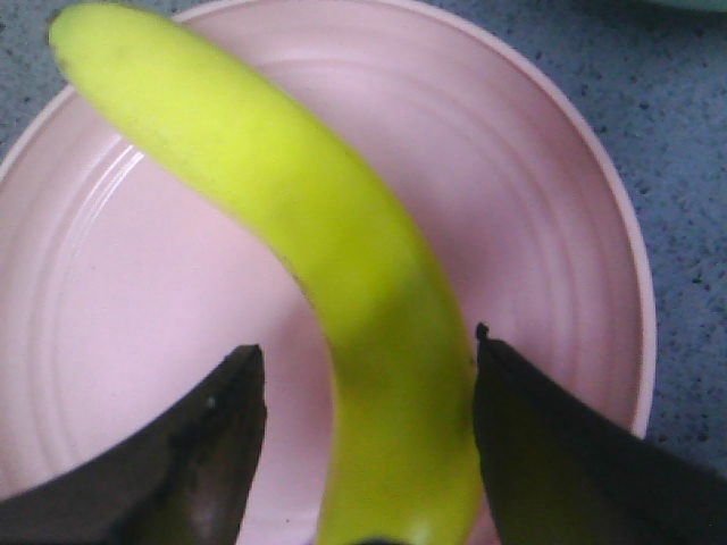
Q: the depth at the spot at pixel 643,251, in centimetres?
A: The spot at pixel 643,251 sits about 14.1 centimetres away.
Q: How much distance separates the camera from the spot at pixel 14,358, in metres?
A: Around 0.179 metres.
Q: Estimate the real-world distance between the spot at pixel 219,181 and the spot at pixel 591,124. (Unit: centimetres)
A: They're about 11.5 centimetres apart.
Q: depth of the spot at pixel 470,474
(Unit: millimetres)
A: The depth is 125 millimetres.
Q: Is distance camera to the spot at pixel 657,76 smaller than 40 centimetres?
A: Yes.
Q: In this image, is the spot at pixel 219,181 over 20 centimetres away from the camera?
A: No.
